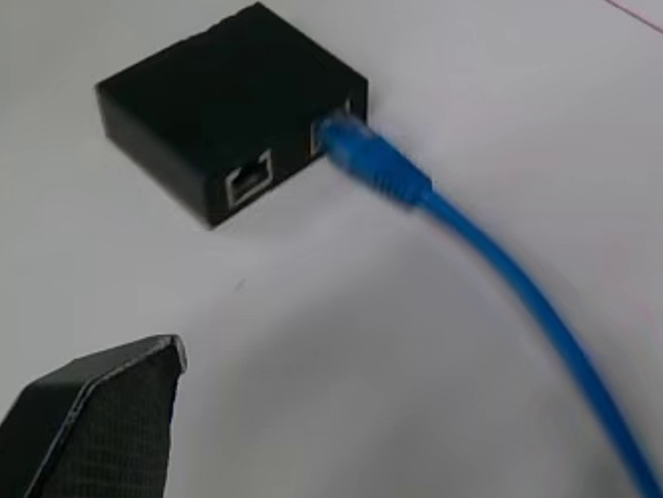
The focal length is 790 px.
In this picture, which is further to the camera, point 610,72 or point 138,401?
point 610,72

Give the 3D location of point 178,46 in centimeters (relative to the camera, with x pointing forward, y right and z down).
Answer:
(21.9, -4.1, -5.4)

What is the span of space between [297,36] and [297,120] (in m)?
0.033

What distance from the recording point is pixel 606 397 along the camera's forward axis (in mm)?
170

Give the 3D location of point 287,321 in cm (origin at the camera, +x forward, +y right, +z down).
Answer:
(18.3, -1.0, 1.7)

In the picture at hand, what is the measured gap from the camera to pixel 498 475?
158mm

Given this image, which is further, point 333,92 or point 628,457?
point 333,92

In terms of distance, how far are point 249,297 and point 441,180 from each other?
0.063 meters

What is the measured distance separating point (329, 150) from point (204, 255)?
43 millimetres

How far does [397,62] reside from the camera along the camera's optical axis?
0.812 ft

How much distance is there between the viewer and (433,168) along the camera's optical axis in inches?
8.58

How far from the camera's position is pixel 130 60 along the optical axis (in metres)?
0.245

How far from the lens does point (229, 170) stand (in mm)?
193

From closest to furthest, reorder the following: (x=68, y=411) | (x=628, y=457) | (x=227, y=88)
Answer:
1. (x=68, y=411)
2. (x=628, y=457)
3. (x=227, y=88)

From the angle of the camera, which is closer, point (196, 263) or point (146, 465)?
point (146, 465)

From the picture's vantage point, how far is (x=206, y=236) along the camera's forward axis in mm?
201

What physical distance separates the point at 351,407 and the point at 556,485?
0.046 metres

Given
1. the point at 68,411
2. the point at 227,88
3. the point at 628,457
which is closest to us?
the point at 68,411

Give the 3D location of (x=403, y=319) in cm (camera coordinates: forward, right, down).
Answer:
(18.4, 1.7, 1.7)

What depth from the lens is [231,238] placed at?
0.659ft

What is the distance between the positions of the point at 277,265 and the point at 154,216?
0.118 ft

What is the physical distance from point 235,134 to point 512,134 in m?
0.081

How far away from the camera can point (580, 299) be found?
0.618 ft
